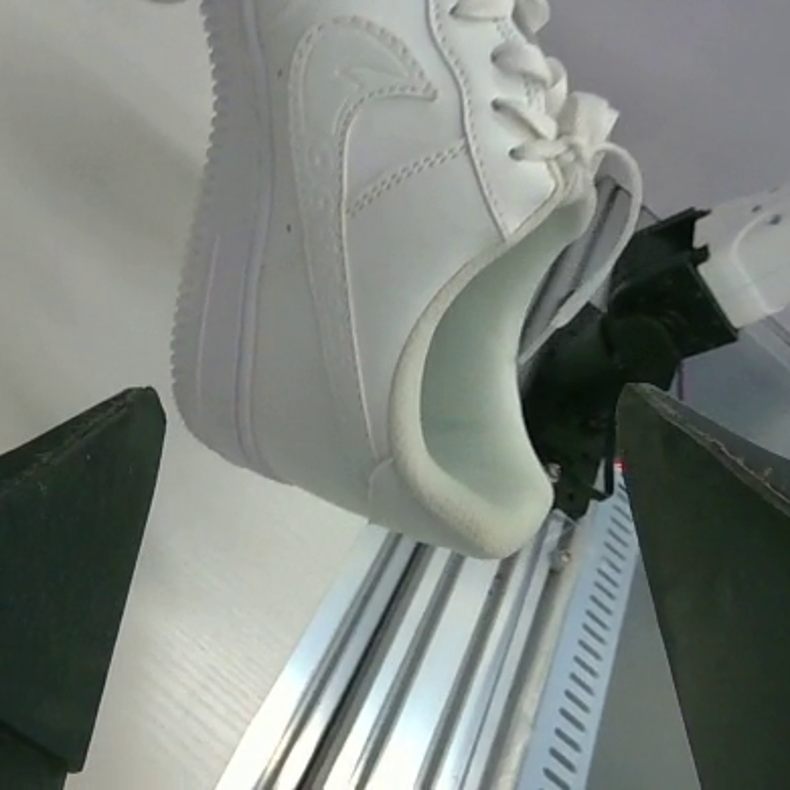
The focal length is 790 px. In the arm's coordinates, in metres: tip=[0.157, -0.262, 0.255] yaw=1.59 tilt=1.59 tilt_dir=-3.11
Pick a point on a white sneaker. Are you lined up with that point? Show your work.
White sneaker: pixel (404, 156)
Going straight down, the gripper lands at: (83, 710)
Gap right in the picture ≈ 0.002 m
Gap up in the picture ≈ 0.075 m
Picture right, in the arm's axes = (cos(yaw), sin(yaw)) = (cos(1.59), sin(1.59)) = (-0.019, 1.000)
Picture up, in the arm's axes = (-sin(yaw), cos(yaw)) = (-1.000, -0.019)
Move = gap right · picture right + gap up · picture up = 0.002 · (-0.019, 1.000) + 0.075 · (-1.000, -0.019) = (-0.075, 0.001) m
Target = tip + move = (0.157, -0.262) + (-0.075, 0.001) = (0.082, -0.261) m
Distance to move = √((-0.075)² + 0.001²) = 0.075 m
Lined up (within 0.02 m)? 0.075 ≥ 0.02, so no
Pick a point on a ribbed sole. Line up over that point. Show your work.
Ribbed sole: pixel (229, 233)
Going straight down, the gripper lands at: (83, 710)
Gap right in the picture ≈ -0.023 m, ignoring height (the point only appears right of the landing spot because of the viewpoint)
Gap up in the picture ≈ 0.083 m
Picture right, in the arm's axes = (cos(yaw), sin(yaw)) = (cos(1.59), sin(1.59)) = (-0.019, 1.000)
Picture up, in the arm's axes = (-sin(yaw), cos(yaw)) = (-1.000, -0.019)
Move = gap right · picture right + gap up · picture up = -0.023 · (-0.019, 1.000) + 0.083 · (-1.000, -0.019) = (-0.083, -0.025) m
Target = tip + move = (0.157, -0.262) + (-0.083, -0.025) = (0.074, -0.287) m
Distance to move = √((-0.083)² + (-0.025)²) = 0.087 m
Lined up before moving (within 0.02 m)? 0.087 ≥ 0.02, so no
